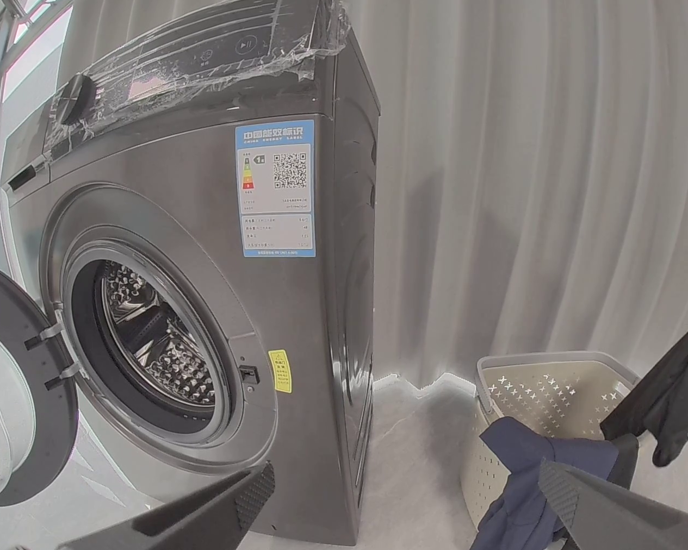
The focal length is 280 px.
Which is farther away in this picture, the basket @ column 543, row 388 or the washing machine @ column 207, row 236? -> Of the two, the basket @ column 543, row 388 and the washing machine @ column 207, row 236, the farther is the basket.
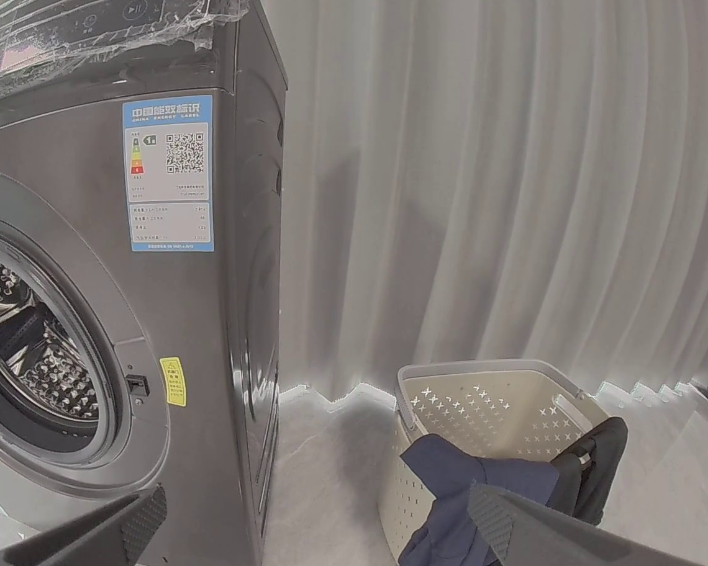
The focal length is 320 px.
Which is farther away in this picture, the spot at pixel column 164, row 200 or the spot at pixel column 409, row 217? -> Of the two, the spot at pixel column 164, row 200 and the spot at pixel column 409, row 217, the farther is the spot at pixel column 409, row 217.
